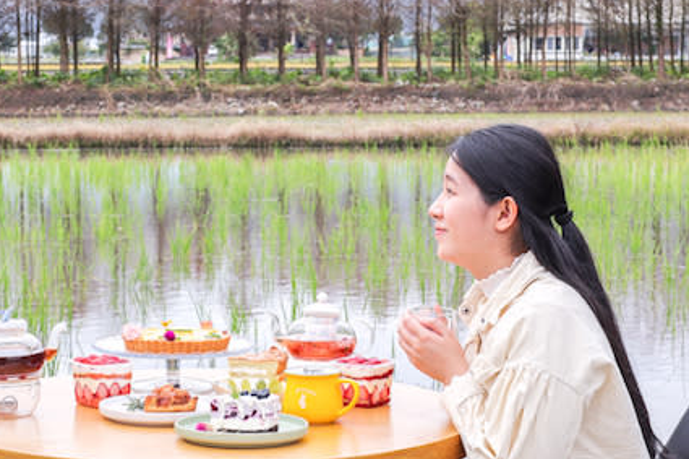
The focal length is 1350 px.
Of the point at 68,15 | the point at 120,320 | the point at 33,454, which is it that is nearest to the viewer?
the point at 33,454

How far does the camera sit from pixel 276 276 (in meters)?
5.17

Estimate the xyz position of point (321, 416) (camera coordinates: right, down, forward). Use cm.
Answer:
(-3, 28, 202)

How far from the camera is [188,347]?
7.23 feet

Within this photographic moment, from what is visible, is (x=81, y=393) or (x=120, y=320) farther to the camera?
(x=120, y=320)

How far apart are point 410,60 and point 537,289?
4188mm

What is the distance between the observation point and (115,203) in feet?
19.2

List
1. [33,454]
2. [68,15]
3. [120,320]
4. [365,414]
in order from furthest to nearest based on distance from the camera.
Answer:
1. [68,15]
2. [120,320]
3. [365,414]
4. [33,454]

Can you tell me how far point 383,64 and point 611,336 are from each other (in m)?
4.10

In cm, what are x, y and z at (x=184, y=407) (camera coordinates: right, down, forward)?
(-25, 27, 205)

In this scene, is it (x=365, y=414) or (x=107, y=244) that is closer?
(x=365, y=414)

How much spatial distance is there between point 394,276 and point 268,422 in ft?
11.2

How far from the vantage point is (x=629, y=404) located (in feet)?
6.46

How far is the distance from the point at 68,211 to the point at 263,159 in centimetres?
100

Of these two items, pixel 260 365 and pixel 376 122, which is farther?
pixel 376 122

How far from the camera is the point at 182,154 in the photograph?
245 inches

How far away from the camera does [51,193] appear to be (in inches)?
232

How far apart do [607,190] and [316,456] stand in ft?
15.1

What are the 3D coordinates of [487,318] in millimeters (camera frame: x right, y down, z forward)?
(215, 135, 2059)

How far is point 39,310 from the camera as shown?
4.68 meters

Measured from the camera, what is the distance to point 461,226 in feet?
6.81

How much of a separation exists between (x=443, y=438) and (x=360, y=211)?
3960mm

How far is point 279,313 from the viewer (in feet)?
15.7
